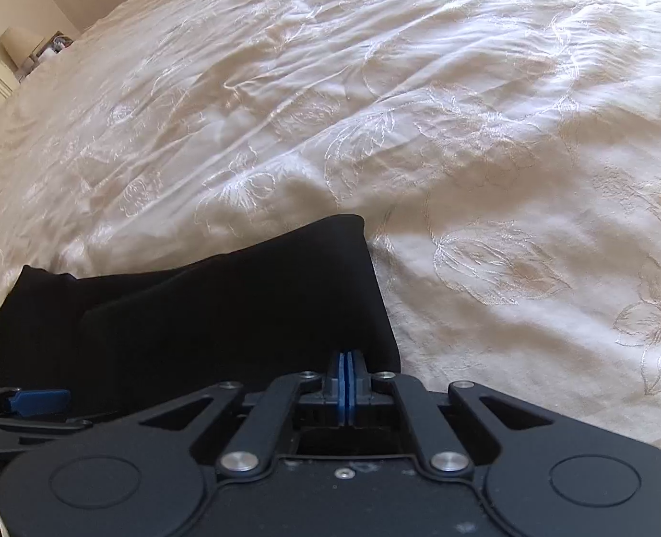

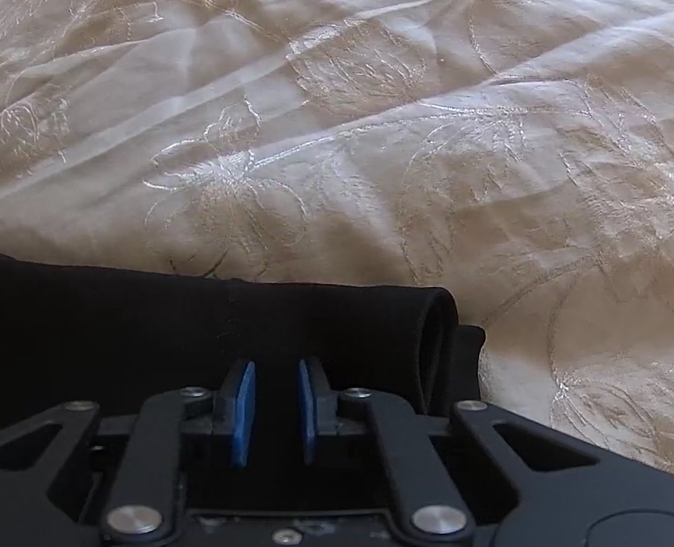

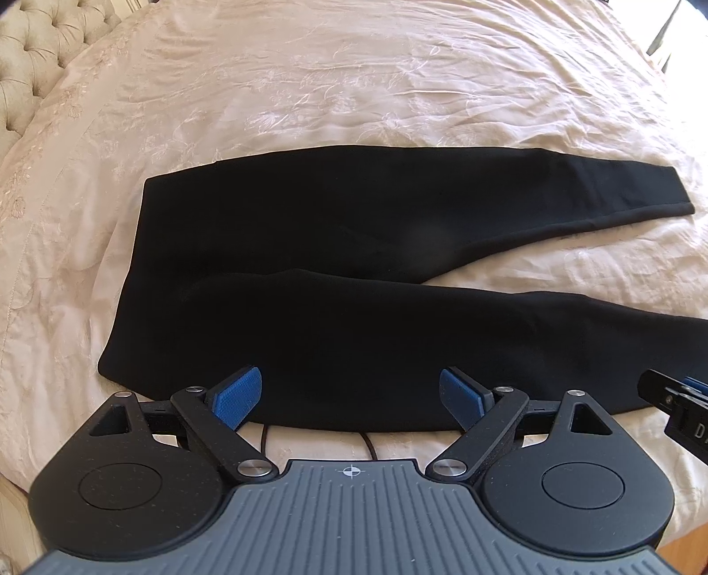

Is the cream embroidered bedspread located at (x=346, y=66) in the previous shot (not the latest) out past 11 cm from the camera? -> yes
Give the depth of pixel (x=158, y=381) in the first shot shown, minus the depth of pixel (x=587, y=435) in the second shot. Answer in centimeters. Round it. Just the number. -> 4
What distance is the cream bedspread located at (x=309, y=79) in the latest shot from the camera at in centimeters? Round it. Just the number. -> 45
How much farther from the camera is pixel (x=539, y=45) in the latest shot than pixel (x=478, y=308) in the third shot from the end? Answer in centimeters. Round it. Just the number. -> 30
